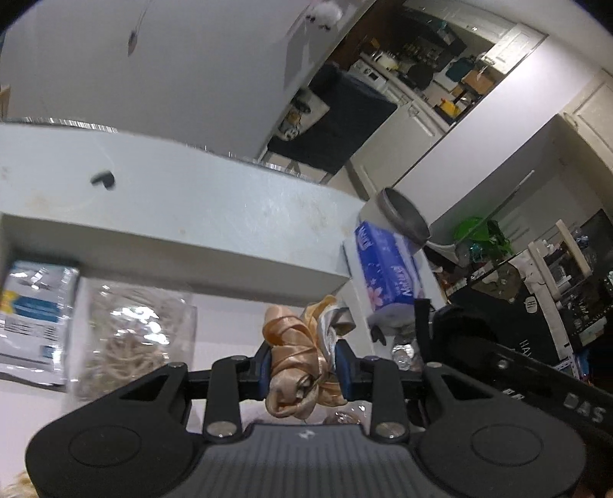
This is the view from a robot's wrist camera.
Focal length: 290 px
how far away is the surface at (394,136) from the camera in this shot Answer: Approximately 1.90 m.
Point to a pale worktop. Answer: (184,199)
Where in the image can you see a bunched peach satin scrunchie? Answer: (303,362)
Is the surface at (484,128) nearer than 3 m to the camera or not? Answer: Yes.
